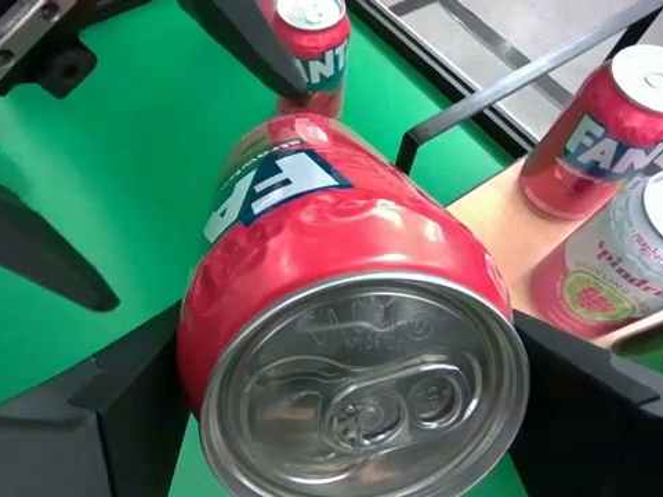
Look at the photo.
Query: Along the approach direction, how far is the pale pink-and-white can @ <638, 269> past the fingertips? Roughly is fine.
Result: Approximately 0.11 meters.
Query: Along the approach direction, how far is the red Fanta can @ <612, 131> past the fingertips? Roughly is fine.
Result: Approximately 0.18 meters.
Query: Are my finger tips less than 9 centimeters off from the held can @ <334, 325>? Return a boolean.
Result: True
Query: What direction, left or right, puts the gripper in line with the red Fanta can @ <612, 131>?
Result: Looks like right.
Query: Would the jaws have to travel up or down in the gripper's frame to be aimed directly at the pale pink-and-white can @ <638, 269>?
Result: Move the gripper down.
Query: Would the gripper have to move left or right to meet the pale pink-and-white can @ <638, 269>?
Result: Right!
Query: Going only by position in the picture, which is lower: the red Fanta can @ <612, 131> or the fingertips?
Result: In the picture, the fingertips appear lower than the red Fanta can @ <612, 131>.
